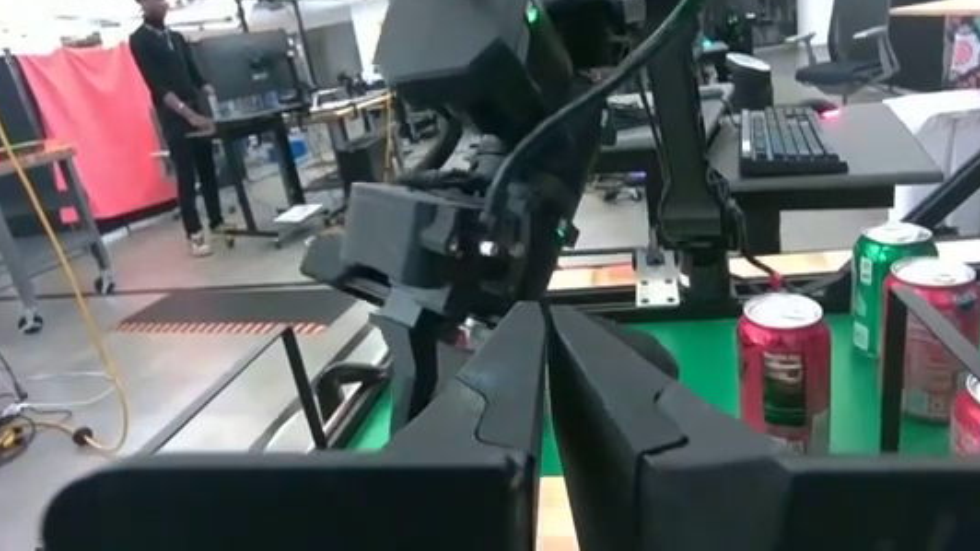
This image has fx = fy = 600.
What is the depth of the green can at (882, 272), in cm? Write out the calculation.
Physical size ~ 10.5 cm
Edges: (853, 322), (910, 225)
Apparent size = sqrt((910 - 853)**2 + (322 - 225)**2) = 113 px
Depth = focal length * physical size / apparent size = 600 * 10.5 / 113 = 55.8 cm
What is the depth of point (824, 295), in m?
0.66
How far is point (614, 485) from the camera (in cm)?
6.7
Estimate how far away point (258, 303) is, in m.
3.33
